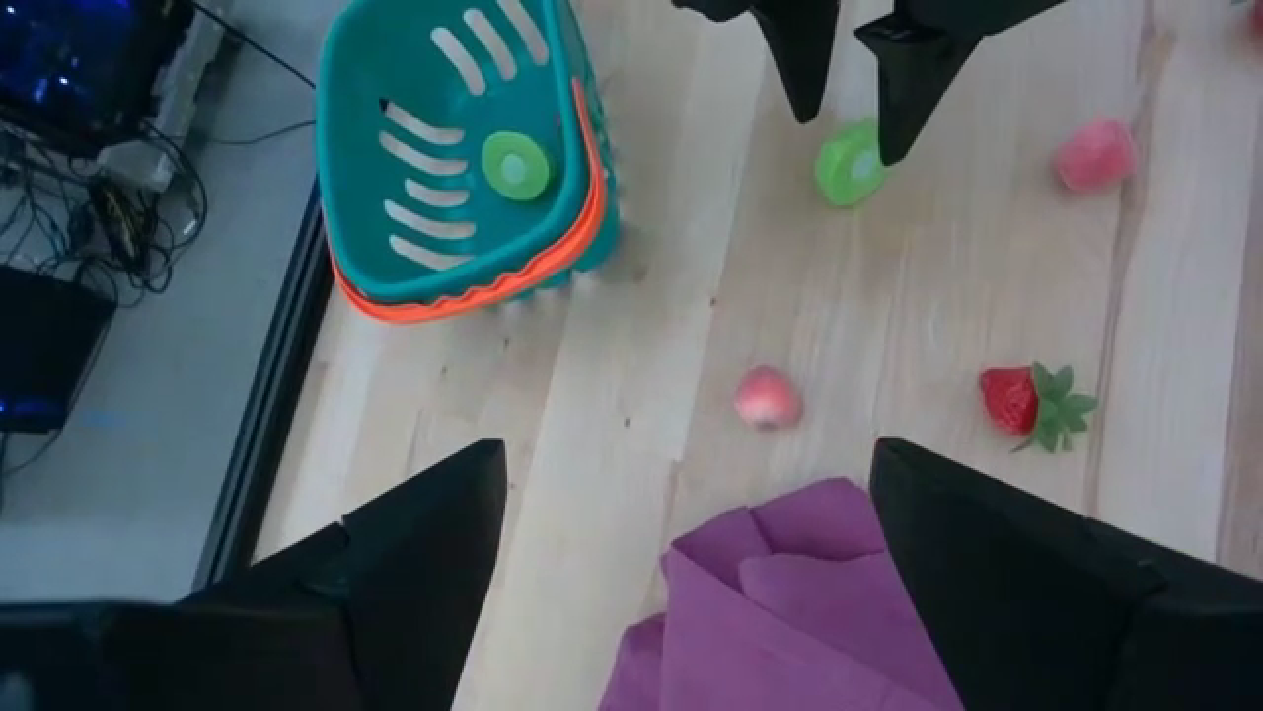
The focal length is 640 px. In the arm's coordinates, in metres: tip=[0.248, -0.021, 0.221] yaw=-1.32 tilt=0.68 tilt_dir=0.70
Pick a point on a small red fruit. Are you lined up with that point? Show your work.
Small red fruit: at (770, 401)
Spot straight below the gripper: (809, 506)
Offset right in the image ≈ -0.015 m
Offset up in the image ≈ 0.051 m
Image right, in the arm's axes = (cos(yaw), sin(yaw)) = (cos(-1.32), sin(-1.32)) = (0.248, -0.969)
Image up, in the arm's axes = (-sin(yaw), cos(yaw)) = (0.969, 0.248)
Move = offset right × image right + offset up × image up = -0.015 × (0.248, -0.969) + 0.051 × (0.969, 0.248) = (0.046, 0.027) m
Goal = tip + move = (0.248, -0.021) + (0.046, 0.027) = (0.294, 0.006) m
Length of the move = √(0.046² + 0.027²) = 0.053 m
Lined up (within 0.02 m)? 0.053 ≥ 0.02, so no
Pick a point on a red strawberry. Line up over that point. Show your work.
Red strawberry: at (1011, 397)
Spot straight below the gripper: (809, 506)
Offset right in the image ≈ 0.091 m
Offset up in the image ≈ 0.045 m
Image right, in the arm's axes = (cos(yaw), sin(yaw)) = (cos(-1.32), sin(-1.32)) = (0.248, -0.969)
Image up, in the arm's axes = (-sin(yaw), cos(yaw)) = (0.969, 0.248)
Move = offset right × image right + offset up × image up = 0.091 × (0.248, -0.969) + 0.045 × (0.969, 0.248) = (0.066, -0.077) m
Goal = tip + move = (0.248, -0.021) + (0.066, -0.077) = (0.314, -0.098) m
Length of the move = √(0.066² + (-0.077)²) = 0.101 m
Already lined up (within 0.02 m)? 0.101 ≥ 0.02, so no
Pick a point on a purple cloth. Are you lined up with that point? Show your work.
Purple cloth: at (786, 631)
Spot straight below the gripper: (809, 506)
Offset right in the image ≈ -0.007 m
Offset up in the image ≈ -0.049 m
Image right, in the arm's axes = (cos(yaw), sin(yaw)) = (cos(-1.32), sin(-1.32)) = (0.248, -0.969)
Image up, in the arm's axes = (-sin(yaw), cos(yaw)) = (0.969, 0.248)
Move = offset right × image right + offset up × image up = -0.007 × (0.248, -0.969) + (-0.049) × (0.969, 0.248) = (-0.049, -0.005) m
Goal = tip + move = (0.248, -0.021) + (-0.049, -0.005) = (0.199, -0.026) m
Length of the move = √((-0.049)² + (-0.005)²) = 0.049 m
Lined up (within 0.02 m)? 0.049 ≥ 0.02, so no
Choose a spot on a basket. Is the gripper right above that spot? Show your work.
Basket: at (462, 145)
Spot straight below the gripper: (809, 506)
Offset right in the image ≈ -0.226 m
Offset up in the image ≈ 0.256 m
Image right, in the arm's axes = (cos(yaw), sin(yaw)) = (cos(-1.32), sin(-1.32)) = (0.248, -0.969)
Image up, in the arm's axes = (-sin(yaw), cos(yaw)) = (0.969, 0.248)
Move = offset right × image right + offset up × image up = -0.226 × (0.248, -0.969) + 0.256 × (0.969, 0.248) = (0.192, 0.282) m
Goal = tip + move = (0.248, -0.021) + (0.192, 0.282) = (0.440, 0.261) m
Length of the move = √(0.192² + 0.282²) = 0.341 m
Lined up (within 0.02 m)? 0.341 ≥ 0.02, so no
